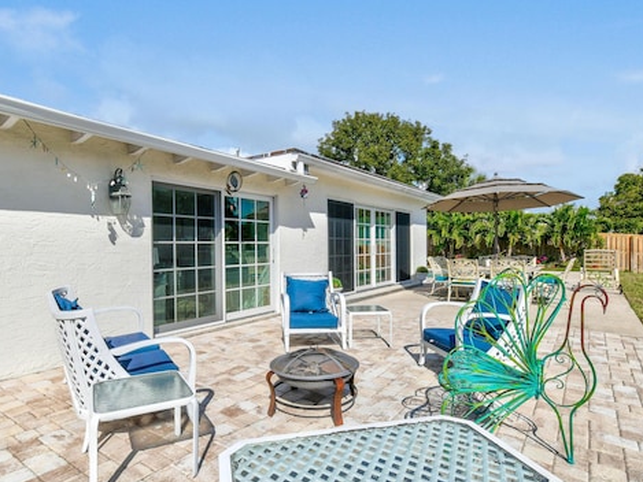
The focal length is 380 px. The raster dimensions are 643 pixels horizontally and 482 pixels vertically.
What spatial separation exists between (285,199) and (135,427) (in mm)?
5369

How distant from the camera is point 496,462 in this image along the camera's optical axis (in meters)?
1.42

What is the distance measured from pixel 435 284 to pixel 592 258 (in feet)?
15.4

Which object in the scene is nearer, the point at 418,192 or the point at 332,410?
the point at 332,410

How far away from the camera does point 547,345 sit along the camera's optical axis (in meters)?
5.53

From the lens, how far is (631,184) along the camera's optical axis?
2578 centimetres

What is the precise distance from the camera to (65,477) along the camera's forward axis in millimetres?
2113

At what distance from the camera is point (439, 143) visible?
30.2m

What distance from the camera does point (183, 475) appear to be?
2183 mm

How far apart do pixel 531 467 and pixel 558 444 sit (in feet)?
5.70

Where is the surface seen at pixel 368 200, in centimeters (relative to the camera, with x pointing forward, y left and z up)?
(1032, -121, 106)

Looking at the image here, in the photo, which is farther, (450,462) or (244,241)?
(244,241)

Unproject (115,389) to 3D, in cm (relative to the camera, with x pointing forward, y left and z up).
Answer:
(221, 127, -91)

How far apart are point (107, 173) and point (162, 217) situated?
991 mm

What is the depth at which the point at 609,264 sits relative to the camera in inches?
438

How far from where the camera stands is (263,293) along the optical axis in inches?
284

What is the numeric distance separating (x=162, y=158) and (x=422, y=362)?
14.4 ft

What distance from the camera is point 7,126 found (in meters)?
3.68

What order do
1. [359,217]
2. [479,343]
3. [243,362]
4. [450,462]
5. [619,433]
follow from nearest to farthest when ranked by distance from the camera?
[450,462] < [619,433] < [479,343] < [243,362] < [359,217]

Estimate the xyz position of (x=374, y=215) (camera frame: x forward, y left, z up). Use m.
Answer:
(10.81, -1.46, 0.69)

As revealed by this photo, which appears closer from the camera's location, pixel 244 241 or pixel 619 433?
pixel 619 433

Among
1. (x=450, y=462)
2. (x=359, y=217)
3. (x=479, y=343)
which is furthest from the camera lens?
(x=359, y=217)

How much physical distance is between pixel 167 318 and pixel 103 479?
3.56 meters
